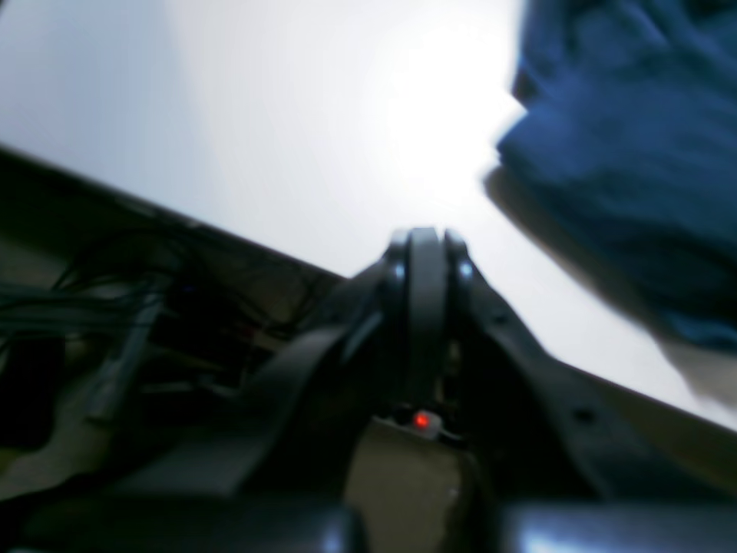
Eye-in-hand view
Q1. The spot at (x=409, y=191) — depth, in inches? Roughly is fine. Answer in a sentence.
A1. The spot at (x=409, y=191) has a depth from the camera of 9 inches.

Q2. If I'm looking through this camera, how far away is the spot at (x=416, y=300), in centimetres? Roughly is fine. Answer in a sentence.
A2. From the viewpoint of this photo, the spot at (x=416, y=300) is 10 centimetres away.

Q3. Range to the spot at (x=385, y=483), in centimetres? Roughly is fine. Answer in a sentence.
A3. The distance between the lens and the spot at (x=385, y=483) is 90 centimetres.

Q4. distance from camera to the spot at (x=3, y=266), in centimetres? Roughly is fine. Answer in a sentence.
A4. The z-distance from the camera to the spot at (x=3, y=266) is 101 centimetres.

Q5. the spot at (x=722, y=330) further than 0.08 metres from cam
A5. Yes

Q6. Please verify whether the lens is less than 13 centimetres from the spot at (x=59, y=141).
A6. No

